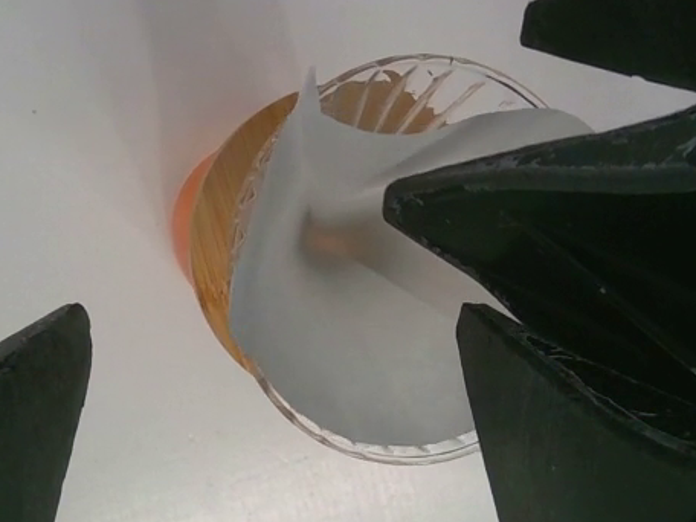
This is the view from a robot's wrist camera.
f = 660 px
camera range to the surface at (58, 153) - 11.8 in
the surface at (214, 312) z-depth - 7.7 in
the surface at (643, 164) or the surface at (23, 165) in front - the surface at (643, 164)
